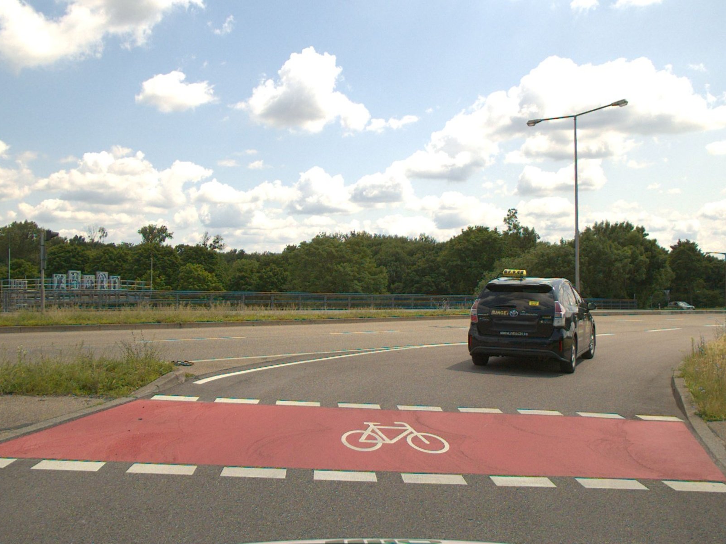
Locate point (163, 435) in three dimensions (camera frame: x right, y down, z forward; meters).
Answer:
(-1.85, 1.44, 6.75)

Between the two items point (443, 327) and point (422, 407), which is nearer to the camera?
point (422, 407)

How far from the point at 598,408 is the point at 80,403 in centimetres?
611

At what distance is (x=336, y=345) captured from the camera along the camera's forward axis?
1608 cm

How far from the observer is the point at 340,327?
74.4ft

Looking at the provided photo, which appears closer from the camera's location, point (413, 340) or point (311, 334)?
point (413, 340)

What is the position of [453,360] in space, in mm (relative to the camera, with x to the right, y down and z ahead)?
(1684, 1590, 13796)

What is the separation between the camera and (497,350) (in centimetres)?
1191

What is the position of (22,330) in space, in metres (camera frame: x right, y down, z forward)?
(-8.00, 1.30, 16.98)

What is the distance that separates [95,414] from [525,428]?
14.7 feet

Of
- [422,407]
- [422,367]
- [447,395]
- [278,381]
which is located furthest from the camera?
[422,367]

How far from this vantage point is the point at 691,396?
948 cm

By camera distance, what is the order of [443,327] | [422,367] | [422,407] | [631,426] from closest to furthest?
[631,426] → [422,407] → [422,367] → [443,327]

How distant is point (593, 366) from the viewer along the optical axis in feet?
45.6

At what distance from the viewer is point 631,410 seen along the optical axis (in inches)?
359

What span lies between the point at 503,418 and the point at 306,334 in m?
11.5

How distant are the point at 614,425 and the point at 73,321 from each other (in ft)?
46.8

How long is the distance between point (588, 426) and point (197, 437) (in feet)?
13.5

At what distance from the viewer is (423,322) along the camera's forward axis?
26.8 meters

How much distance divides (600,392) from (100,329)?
12.8m

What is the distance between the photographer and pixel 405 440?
701 centimetres

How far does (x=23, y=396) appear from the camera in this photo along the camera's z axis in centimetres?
811

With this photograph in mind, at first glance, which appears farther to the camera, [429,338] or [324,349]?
[429,338]
